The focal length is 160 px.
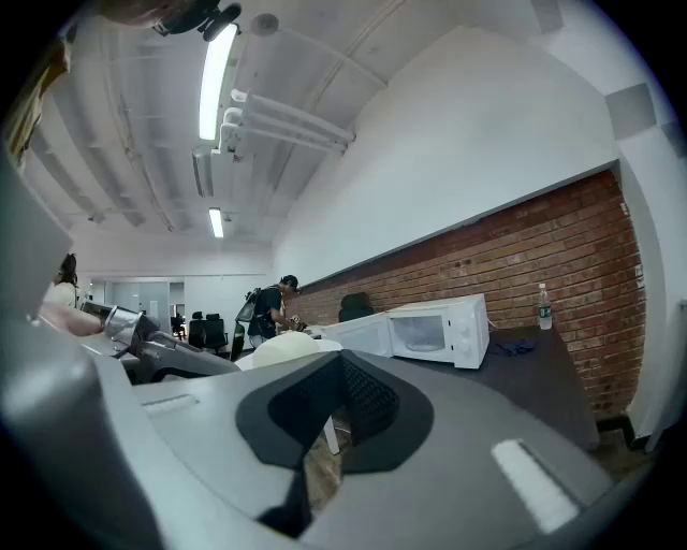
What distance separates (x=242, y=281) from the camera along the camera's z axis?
13.558 ft

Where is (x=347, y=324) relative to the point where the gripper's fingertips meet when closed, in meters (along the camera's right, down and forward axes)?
(0.022, 0.182, 0.595)

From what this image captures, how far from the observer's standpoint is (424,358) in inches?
25.53

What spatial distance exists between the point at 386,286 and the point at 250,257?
4365mm

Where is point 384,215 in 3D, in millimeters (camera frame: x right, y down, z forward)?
(336, -465, 1267)

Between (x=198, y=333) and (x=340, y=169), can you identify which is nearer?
(x=340, y=169)

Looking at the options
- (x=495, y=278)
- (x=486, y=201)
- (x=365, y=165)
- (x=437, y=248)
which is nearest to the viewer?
(x=486, y=201)

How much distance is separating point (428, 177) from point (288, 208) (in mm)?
3003

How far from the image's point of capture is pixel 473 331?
18.43 inches

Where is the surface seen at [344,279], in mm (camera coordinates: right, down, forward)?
(3, 94, 1978)

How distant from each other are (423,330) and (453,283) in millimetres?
378

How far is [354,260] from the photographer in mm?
1601

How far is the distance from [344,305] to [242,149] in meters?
2.261

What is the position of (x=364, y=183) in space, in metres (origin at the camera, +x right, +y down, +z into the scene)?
(0.198, -0.856, 1.440)

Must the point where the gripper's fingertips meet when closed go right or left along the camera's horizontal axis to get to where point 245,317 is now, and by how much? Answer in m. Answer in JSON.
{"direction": "left", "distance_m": 0.992}

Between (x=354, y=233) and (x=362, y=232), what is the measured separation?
0.360 ft

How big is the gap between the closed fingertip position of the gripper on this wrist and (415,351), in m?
0.762

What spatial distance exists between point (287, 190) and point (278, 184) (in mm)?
226

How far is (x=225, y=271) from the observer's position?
12.951 ft

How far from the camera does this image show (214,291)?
3.665 m

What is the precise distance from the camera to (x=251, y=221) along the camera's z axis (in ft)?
11.523

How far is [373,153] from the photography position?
132.0 centimetres

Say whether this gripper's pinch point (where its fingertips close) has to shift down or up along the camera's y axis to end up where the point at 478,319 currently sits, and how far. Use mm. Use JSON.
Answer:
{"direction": "down", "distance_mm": 124}

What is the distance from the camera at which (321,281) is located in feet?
8.051

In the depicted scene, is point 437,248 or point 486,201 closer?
point 486,201

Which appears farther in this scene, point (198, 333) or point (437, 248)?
point (198, 333)

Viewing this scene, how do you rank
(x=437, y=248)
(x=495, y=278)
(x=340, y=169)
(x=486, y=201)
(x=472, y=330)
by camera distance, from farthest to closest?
(x=340, y=169) → (x=437, y=248) → (x=495, y=278) → (x=486, y=201) → (x=472, y=330)
